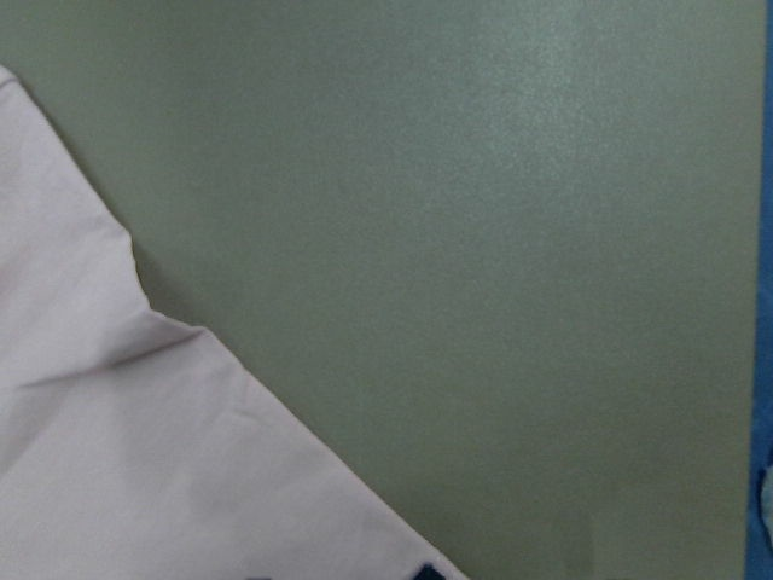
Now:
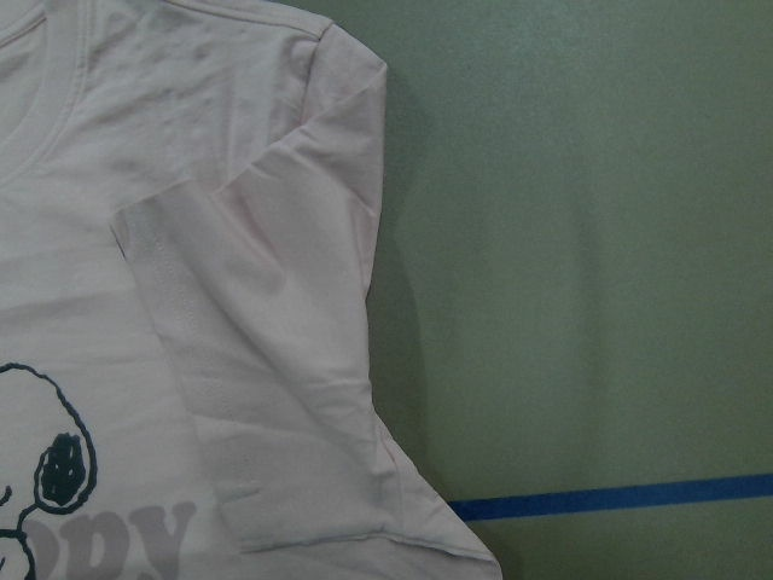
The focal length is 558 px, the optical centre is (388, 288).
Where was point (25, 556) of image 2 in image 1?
out of view
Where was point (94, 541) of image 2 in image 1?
out of view
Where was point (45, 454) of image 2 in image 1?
out of view
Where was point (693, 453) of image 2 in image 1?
out of view
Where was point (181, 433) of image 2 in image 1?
out of view
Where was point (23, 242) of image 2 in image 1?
out of view
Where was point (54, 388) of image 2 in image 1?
out of view
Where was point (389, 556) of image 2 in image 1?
out of view
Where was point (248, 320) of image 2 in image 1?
out of view
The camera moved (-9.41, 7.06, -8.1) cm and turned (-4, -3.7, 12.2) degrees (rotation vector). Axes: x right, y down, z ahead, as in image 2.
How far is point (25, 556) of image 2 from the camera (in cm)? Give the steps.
In image 1: out of view, so can't triangulate
Estimated depth ≈ 28.3 cm
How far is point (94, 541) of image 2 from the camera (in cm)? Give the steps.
In image 1: out of view, so can't triangulate
Estimated depth ≈ 27.8 cm
